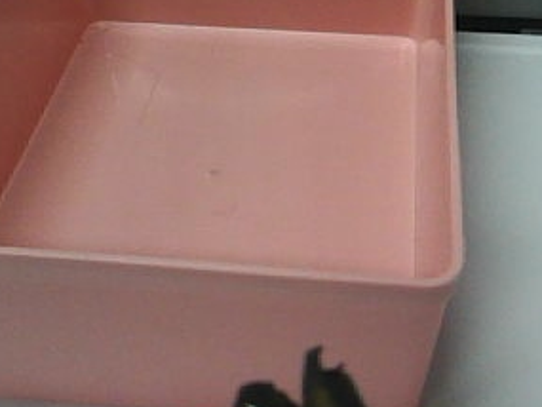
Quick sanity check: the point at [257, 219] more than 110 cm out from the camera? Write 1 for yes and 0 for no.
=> 0
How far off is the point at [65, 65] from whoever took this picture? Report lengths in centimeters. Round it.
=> Looks like 58 cm.
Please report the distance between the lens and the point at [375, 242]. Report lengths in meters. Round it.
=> 0.47 m or so.
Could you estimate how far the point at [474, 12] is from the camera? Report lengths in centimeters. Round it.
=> 62 cm or so.
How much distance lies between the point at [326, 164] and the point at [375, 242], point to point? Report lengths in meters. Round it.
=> 0.06 m or so.
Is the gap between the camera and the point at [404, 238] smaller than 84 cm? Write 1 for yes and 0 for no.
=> 1
